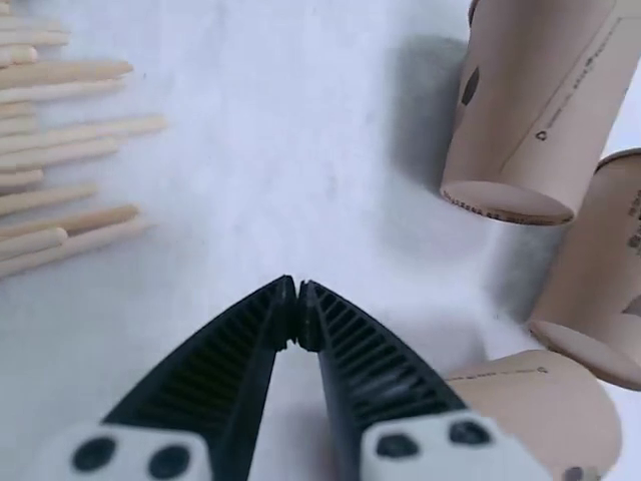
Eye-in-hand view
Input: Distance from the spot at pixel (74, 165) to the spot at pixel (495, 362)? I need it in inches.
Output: 7.2 inches
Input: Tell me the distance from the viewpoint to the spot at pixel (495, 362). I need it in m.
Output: 0.197 meters
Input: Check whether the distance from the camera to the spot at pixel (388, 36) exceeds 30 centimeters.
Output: No
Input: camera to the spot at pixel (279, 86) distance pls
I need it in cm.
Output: 20.0 centimeters
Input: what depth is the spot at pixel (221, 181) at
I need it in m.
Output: 0.180 meters
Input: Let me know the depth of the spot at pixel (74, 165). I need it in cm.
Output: 15.9 centimeters
